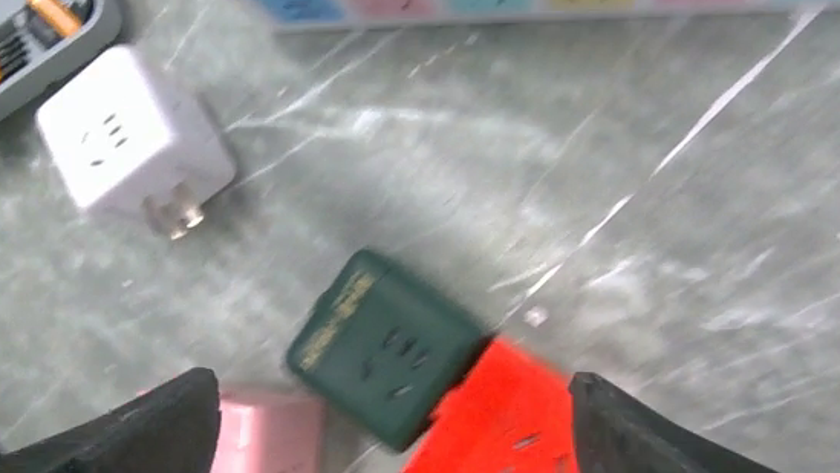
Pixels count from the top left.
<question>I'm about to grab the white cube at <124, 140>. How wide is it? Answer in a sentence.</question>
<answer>From the image, the width of the white cube at <124, 140> is estimated at 7.2 cm.</answer>
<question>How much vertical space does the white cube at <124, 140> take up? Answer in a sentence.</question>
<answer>The white cube at <124, 140> stands 5.8 cm high.</answer>
